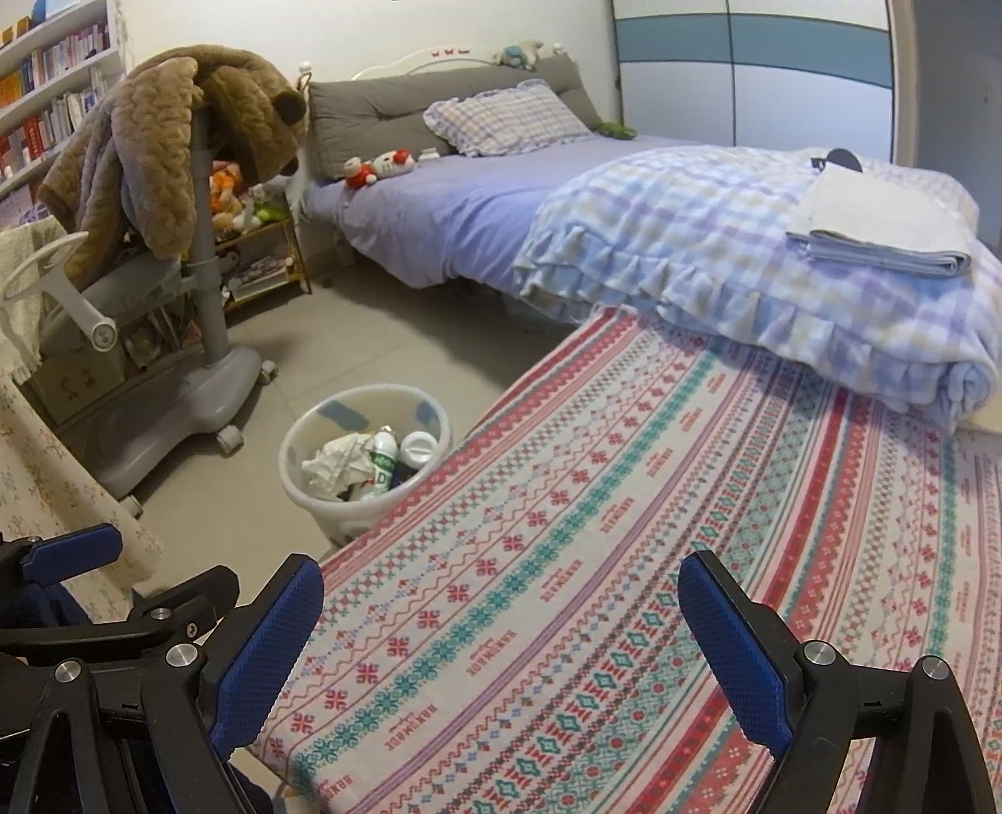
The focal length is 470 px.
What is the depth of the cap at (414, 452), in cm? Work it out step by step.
Real span ~ 4.0 cm
Opposite edges: (403, 464), (431, 434)
Span in the image = sqrt((431 - 403)**2 + (464 - 434)**2) = 41 px
Depth = focal length * real span / span in the image = 470 * 4.0 / 41 = 45.9 cm
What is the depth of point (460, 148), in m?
1.60
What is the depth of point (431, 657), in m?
0.27
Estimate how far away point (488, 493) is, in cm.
38.4
